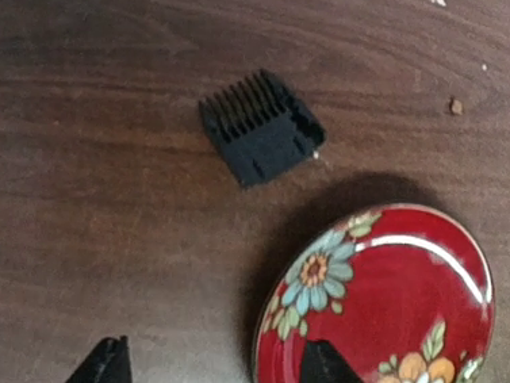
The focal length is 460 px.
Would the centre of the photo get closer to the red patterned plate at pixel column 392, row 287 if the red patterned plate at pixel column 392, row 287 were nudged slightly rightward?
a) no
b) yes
a)
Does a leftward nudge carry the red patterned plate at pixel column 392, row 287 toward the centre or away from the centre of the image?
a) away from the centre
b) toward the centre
b)
